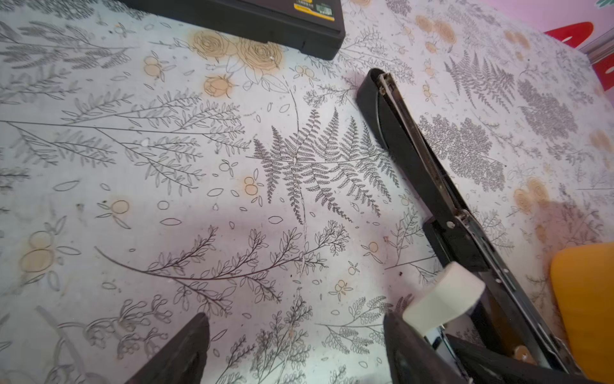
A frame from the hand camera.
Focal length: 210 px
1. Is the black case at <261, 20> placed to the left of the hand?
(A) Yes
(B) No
A
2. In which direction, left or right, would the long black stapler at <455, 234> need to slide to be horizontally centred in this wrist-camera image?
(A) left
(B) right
A
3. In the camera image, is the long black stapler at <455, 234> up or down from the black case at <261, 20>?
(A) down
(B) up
A
